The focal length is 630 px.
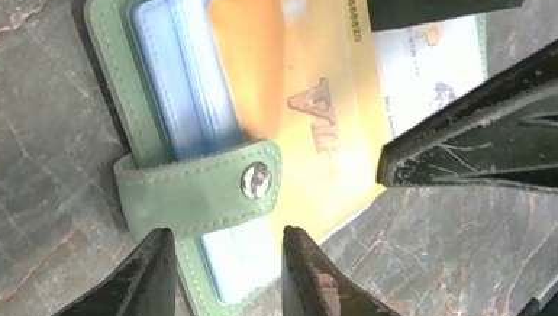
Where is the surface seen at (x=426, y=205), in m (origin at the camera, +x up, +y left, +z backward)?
(-0.020, -0.061, -0.266)

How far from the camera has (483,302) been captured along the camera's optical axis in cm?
31.8

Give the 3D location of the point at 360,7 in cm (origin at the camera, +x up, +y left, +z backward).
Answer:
(4.4, -2.4, -18.8)

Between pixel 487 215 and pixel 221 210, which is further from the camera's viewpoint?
pixel 487 215

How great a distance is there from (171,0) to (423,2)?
0.280ft

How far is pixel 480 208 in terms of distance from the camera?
0.980 ft

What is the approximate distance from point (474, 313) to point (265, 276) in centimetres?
16.2

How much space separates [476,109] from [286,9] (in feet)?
0.189

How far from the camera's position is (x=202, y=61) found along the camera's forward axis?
0.159m

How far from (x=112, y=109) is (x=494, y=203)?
0.699 ft

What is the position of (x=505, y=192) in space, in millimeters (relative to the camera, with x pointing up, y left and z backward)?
(-17, -109, -313)

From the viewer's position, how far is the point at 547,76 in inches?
5.49

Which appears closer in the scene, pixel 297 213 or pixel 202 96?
pixel 202 96

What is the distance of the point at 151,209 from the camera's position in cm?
15.9

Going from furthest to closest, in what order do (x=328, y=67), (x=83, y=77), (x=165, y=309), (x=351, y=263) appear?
(x=351, y=263) > (x=328, y=67) > (x=83, y=77) > (x=165, y=309)

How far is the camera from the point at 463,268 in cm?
29.7

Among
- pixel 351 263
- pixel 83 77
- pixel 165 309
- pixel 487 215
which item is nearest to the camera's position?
pixel 165 309

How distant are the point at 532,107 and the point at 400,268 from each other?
129 mm

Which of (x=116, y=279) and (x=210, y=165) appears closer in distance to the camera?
(x=116, y=279)

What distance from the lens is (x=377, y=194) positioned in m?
0.220

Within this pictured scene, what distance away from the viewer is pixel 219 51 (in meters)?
0.162

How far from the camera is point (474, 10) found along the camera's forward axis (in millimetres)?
205

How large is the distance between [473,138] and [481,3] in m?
0.071
